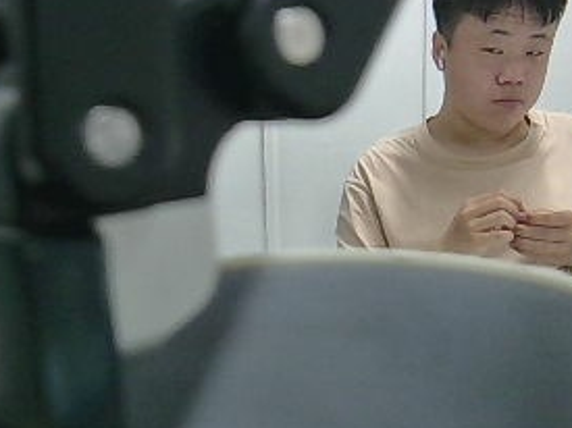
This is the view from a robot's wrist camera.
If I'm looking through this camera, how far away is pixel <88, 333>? 94 mm
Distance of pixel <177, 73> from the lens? 99 mm
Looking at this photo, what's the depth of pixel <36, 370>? 92 mm
